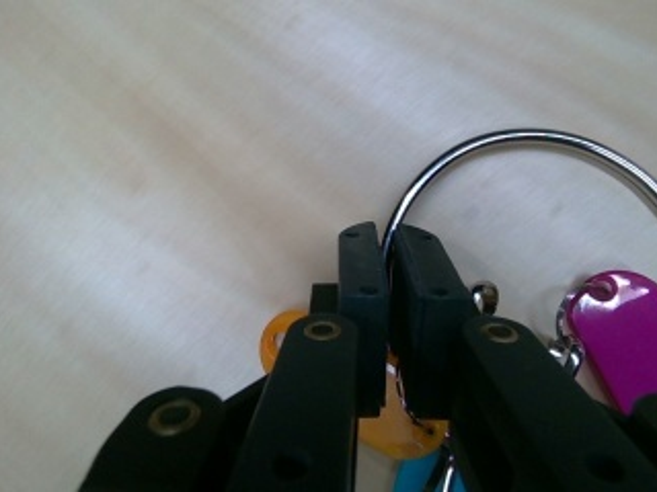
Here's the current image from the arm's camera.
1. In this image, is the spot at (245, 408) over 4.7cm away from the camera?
yes
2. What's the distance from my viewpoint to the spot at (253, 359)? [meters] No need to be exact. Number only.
0.13
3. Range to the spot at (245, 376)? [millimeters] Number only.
133
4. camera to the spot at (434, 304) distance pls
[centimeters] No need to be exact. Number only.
8
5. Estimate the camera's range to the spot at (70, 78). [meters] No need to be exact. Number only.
0.14
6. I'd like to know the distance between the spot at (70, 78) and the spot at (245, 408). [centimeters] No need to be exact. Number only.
13
